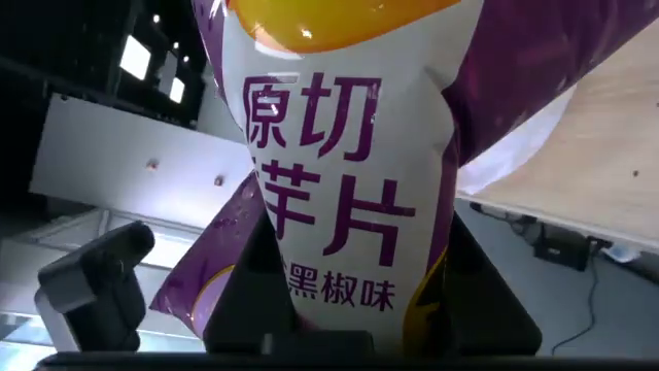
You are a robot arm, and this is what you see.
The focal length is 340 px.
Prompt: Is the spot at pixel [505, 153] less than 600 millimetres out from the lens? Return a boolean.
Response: true

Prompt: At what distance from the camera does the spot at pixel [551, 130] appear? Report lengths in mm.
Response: 333 millimetres, roughly.

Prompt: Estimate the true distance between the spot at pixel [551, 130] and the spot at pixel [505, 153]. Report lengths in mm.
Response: Looks like 47 millimetres.

